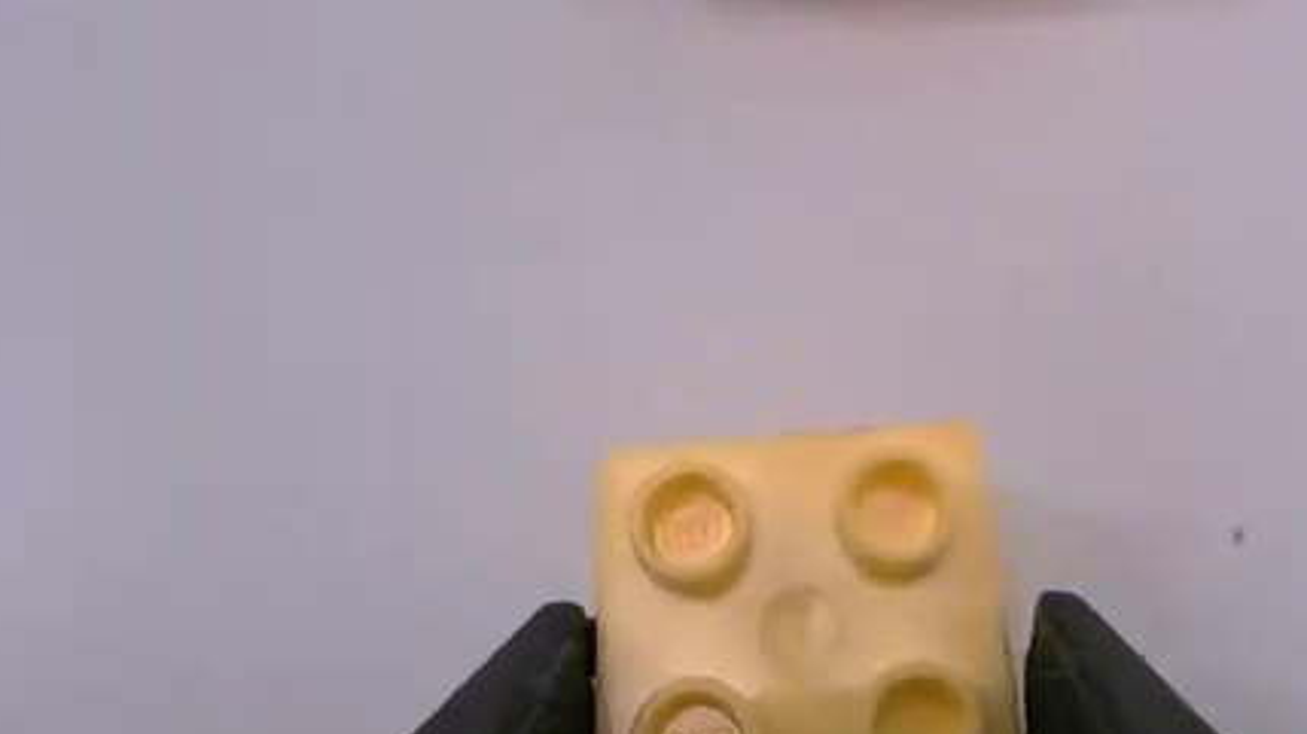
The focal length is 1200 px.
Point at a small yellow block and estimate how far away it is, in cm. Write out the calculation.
Location: (799, 659)
Opposite edges: (598, 685), (1019, 685)
Span in pixels = 1019 − 598 = 421 px
Actual span ≈ 3.1 cm
Depth = focal length × actual span ÷ span in pixels = 1200 × 3.1 ÷ 421 = 8.8 cm
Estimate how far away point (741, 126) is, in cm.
13.5
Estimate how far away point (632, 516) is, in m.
0.093
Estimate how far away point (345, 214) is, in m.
0.131
